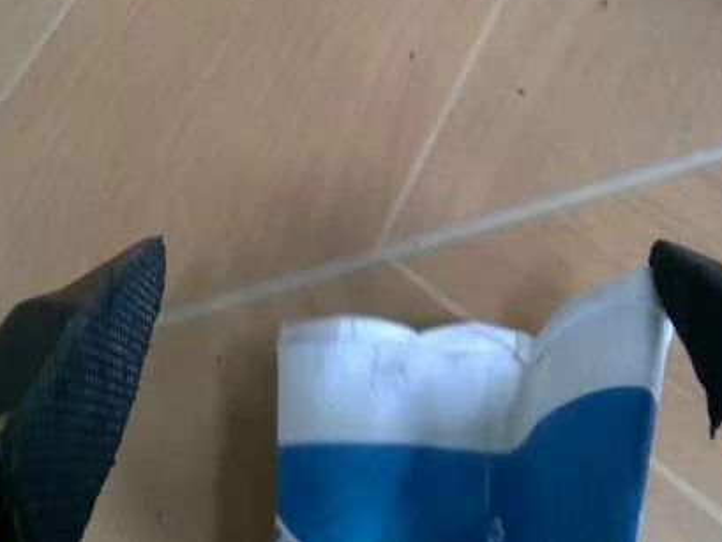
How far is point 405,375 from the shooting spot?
0.15 metres

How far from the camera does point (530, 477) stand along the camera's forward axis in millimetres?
137

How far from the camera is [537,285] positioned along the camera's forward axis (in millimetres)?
173

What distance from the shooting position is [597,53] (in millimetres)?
189

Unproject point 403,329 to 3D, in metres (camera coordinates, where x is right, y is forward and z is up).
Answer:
(0.012, 0.156, -0.012)

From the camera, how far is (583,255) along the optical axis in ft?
0.57

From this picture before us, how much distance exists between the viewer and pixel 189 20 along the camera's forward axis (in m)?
0.20

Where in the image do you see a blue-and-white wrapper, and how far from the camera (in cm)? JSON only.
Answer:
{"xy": [466, 500], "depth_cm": 14.7}

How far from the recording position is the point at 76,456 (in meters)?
0.08

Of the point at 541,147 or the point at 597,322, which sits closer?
the point at 597,322

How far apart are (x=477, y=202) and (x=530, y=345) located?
41mm

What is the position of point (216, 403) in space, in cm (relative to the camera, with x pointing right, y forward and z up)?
(-4.3, 17.2, -3.0)

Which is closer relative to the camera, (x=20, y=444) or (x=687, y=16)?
(x=20, y=444)

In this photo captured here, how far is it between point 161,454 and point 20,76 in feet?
0.40

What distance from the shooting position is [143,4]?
0.681 feet

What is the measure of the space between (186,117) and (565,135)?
0.415ft

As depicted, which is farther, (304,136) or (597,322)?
(304,136)

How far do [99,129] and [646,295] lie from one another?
174 millimetres
